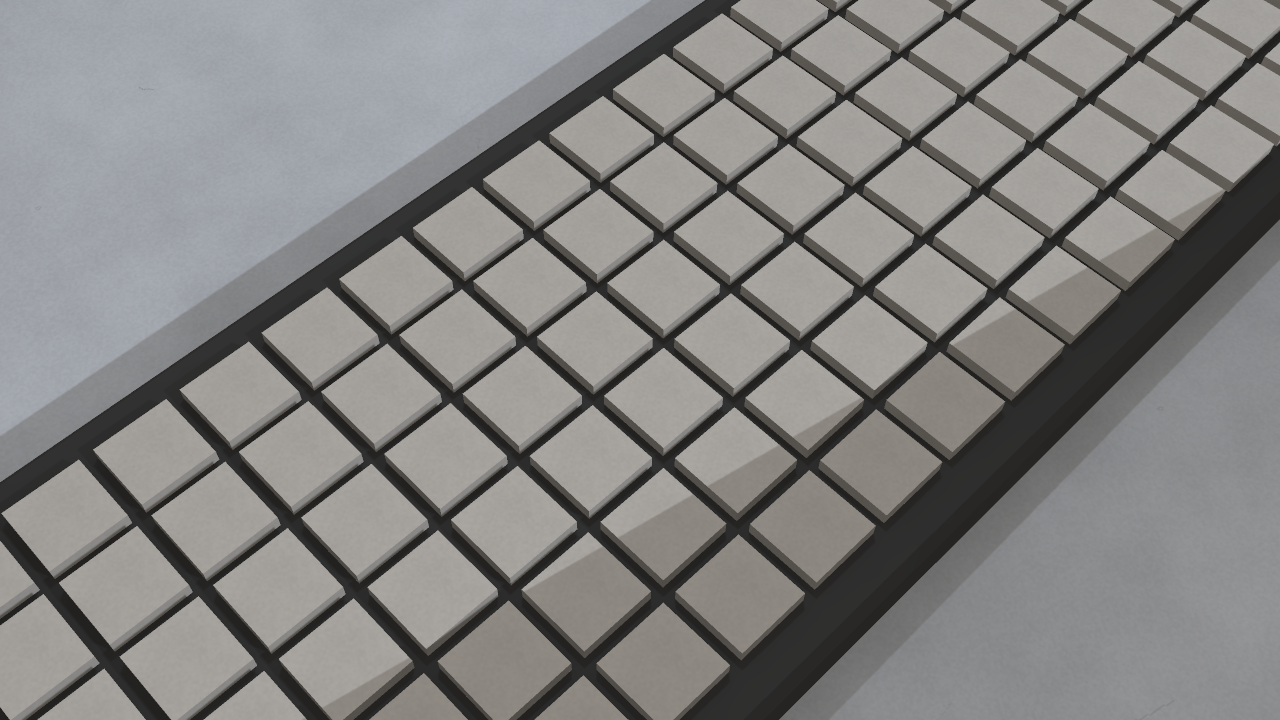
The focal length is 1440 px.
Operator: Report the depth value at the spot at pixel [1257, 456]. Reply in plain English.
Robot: Looks like 28.8 centimeters.
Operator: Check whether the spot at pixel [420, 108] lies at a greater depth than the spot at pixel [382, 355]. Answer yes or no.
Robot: yes
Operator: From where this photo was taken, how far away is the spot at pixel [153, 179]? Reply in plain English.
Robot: Looks like 32.5 centimeters.
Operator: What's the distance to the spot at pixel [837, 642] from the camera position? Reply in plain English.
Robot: The camera is 25.1 centimeters from the spot at pixel [837, 642].
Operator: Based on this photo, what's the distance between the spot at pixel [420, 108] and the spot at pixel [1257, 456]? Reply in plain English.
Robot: It comes to 19.8 centimeters.
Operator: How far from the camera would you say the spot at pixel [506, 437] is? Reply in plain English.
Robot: The spot at pixel [506, 437] sits about 27.0 centimeters away.
